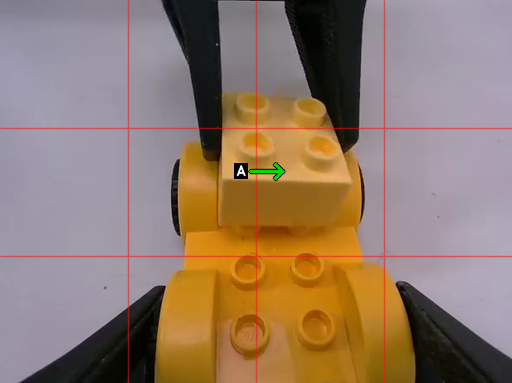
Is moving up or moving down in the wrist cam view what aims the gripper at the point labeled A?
Looks like up.
